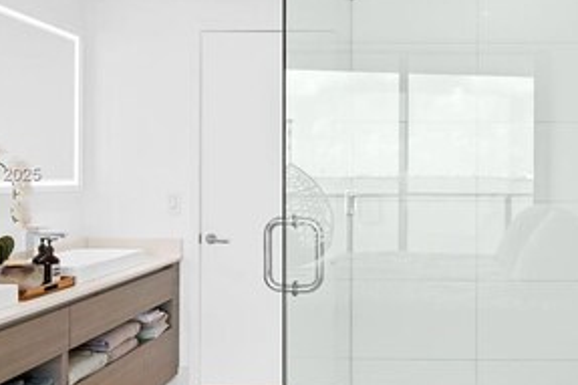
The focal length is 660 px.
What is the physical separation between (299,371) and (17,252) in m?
2.31

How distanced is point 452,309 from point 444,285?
7 cm

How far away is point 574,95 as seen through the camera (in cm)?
159

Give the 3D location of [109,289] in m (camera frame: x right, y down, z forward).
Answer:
(-0.79, 0.44, 3.27)

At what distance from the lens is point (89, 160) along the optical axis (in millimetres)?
4044

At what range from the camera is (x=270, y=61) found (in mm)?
3815

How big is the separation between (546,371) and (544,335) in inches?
3.8

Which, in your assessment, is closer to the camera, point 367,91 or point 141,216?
point 367,91

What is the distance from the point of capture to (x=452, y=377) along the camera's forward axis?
5.88 feet

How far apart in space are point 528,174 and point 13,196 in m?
2.62

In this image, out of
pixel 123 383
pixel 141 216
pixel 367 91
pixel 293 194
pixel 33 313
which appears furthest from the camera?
pixel 141 216

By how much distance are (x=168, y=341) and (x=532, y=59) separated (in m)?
2.79

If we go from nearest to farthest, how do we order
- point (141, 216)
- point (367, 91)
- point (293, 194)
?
point (293, 194), point (367, 91), point (141, 216)

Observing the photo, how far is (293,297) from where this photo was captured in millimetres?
1553

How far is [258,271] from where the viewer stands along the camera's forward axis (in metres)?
3.88

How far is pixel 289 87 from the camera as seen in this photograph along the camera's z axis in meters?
1.47

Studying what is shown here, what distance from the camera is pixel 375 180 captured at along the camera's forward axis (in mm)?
1851

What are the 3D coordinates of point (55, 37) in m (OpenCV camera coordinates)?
(-1.20, -0.83, 3.81)

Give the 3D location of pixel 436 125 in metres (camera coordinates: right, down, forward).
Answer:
(0.41, -0.18, 1.77)

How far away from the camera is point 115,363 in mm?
3319

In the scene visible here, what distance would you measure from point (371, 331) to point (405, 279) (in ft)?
0.62

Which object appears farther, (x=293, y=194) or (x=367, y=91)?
(x=367, y=91)

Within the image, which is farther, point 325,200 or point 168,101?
point 168,101
